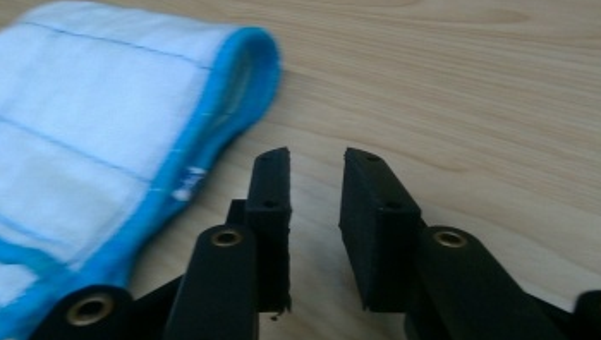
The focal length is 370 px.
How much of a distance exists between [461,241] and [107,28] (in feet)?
0.519

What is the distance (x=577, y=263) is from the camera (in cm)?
11.5

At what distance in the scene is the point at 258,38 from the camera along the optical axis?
142 millimetres

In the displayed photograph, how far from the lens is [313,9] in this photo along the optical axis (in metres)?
0.199

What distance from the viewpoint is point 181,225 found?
134 millimetres

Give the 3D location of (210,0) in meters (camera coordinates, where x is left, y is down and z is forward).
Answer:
(0.053, -0.100, 0.215)

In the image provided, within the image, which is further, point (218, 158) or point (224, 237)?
point (218, 158)

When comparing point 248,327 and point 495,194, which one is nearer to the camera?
point 248,327

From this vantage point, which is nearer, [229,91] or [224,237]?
[224,237]

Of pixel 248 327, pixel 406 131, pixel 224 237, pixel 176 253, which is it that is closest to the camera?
pixel 248 327

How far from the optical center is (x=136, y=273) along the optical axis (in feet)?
0.408

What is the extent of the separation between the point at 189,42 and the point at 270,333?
105 millimetres

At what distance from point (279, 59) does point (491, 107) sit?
8.7 centimetres

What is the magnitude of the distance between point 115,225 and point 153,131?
1.37 inches

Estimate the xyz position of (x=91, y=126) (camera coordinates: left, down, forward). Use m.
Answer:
(0.078, -0.016, 0.135)

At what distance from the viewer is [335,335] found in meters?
0.110

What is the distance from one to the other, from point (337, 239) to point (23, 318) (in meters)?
0.098

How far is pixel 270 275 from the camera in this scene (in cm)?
7.9

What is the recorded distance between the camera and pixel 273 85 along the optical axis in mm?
162

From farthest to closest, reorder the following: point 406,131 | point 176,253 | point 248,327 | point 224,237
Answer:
point 406,131
point 176,253
point 224,237
point 248,327

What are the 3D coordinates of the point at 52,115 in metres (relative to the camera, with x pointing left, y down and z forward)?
(0.098, -0.021, 0.141)

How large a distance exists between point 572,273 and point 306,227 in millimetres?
80

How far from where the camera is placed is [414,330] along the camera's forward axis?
7.0cm
